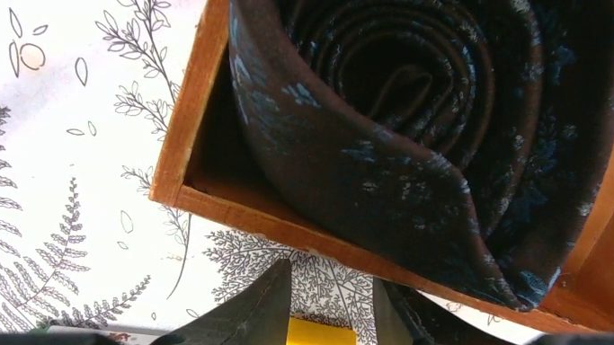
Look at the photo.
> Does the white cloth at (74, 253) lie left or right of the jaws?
left
